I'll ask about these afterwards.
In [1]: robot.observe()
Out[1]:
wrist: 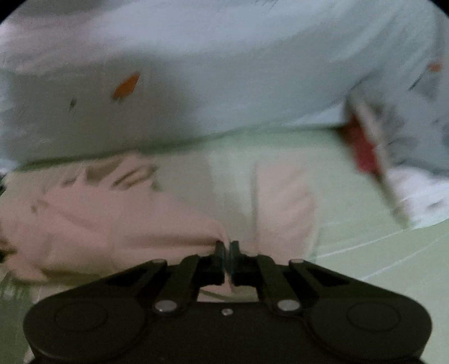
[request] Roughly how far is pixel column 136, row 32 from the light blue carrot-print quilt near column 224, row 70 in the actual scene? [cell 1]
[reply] Roughly 0.159 metres.
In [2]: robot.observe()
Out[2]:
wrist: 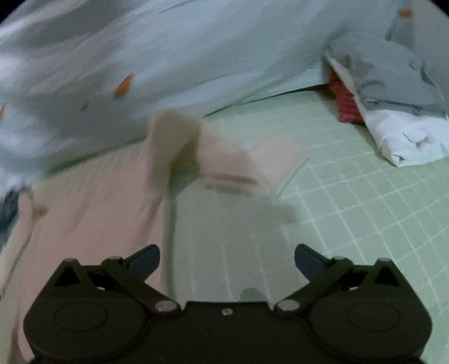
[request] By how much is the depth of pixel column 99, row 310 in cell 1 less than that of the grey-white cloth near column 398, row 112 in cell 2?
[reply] 0.207 metres.
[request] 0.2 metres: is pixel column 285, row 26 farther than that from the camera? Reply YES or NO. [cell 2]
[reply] YES.
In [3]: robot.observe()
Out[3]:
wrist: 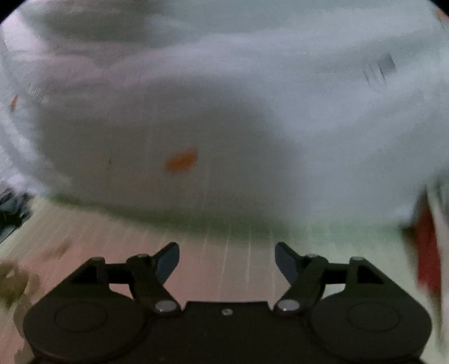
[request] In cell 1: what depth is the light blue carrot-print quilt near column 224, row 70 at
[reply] Roughly 0.299 metres.
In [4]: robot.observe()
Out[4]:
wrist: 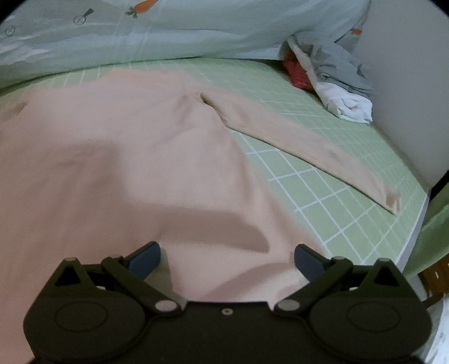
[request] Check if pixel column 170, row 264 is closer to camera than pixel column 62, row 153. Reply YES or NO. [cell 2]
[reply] YES.
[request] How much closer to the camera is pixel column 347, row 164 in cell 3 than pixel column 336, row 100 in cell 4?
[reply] 0.188 metres.
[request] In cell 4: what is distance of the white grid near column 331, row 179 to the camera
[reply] Roughly 0.272 metres.
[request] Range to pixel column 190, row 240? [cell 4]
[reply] Roughly 0.161 metres.
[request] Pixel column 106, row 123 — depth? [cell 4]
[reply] Roughly 0.222 metres.
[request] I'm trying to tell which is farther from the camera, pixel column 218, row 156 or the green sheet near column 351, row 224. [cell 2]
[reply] Pixel column 218, row 156.
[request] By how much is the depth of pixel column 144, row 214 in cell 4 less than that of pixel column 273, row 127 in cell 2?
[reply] 0.231 metres.
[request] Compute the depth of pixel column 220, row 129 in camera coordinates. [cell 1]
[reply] Roughly 0.408 metres.
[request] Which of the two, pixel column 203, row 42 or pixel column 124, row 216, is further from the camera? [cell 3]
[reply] Pixel column 124, row 216.
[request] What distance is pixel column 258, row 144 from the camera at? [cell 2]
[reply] Roughly 0.361 metres.
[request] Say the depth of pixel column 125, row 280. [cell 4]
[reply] Roughly 0.067 metres.
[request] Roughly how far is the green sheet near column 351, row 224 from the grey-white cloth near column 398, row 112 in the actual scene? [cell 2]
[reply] Roughly 0.235 metres.
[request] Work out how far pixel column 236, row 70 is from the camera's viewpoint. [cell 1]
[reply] Roughly 0.302 metres.
